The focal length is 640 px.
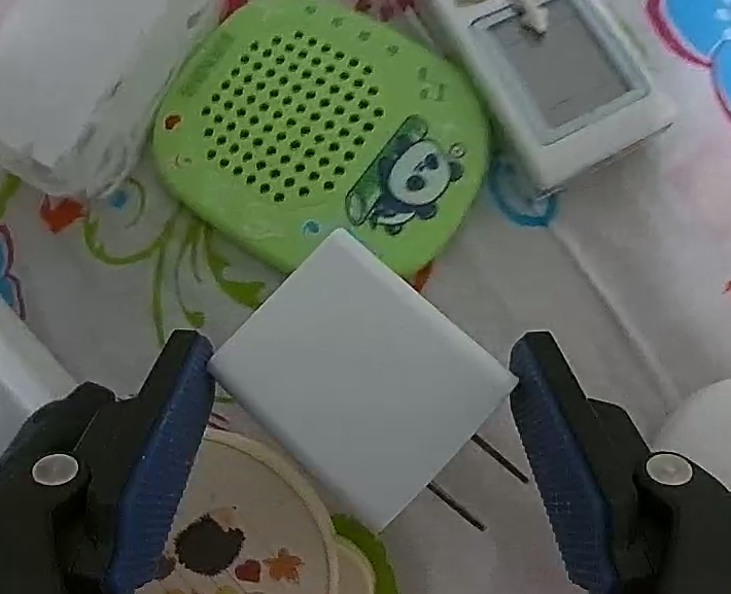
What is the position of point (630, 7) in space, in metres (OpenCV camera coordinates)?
(0.084, -0.087, 0.171)

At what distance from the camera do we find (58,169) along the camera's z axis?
149mm

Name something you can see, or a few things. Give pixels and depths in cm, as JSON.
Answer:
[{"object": "round patterned coaster", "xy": [244, 593], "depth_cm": 15.0}, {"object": "green panda speaker", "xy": [316, 130], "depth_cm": 16.5}, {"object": "plain white charger", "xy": [357, 367], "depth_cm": 11.3}, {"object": "frosted box", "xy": [90, 47], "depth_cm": 15.2}, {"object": "white remote", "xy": [532, 58], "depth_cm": 15.3}]

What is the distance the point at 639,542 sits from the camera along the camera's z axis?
0.071 metres

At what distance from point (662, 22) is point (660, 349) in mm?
101

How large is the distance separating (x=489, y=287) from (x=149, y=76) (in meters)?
0.108

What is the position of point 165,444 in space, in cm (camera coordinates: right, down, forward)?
(-3.0, 2.3, 9.1)

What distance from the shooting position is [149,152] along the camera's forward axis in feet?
0.580

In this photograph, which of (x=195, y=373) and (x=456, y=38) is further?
(x=456, y=38)

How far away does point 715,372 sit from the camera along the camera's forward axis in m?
0.155

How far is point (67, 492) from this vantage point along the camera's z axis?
0.237 feet

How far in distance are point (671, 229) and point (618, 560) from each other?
119 millimetres

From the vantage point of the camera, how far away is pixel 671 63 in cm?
16.7

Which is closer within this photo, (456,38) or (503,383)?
(503,383)

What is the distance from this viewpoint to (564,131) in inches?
5.87

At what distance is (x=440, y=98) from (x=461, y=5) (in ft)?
0.086

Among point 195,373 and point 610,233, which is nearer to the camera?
point 195,373

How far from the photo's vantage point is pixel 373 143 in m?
0.163
